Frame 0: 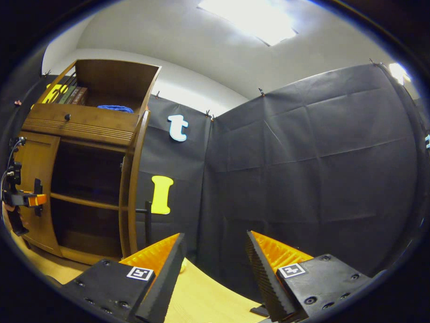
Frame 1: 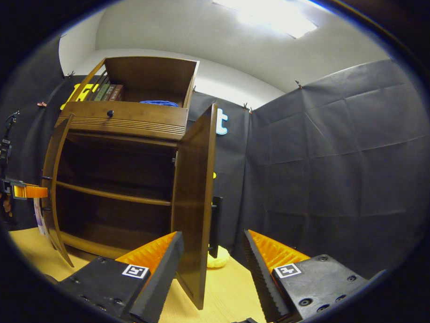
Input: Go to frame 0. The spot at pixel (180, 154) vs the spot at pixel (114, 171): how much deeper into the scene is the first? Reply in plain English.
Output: The spot at pixel (180, 154) sits 527 mm further back.
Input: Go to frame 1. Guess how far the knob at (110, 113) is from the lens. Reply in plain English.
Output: 405 mm.
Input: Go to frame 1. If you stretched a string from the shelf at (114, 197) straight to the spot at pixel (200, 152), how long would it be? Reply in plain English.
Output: Looks like 338 mm.
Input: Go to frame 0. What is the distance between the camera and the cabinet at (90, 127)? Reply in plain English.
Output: It's 370 mm away.
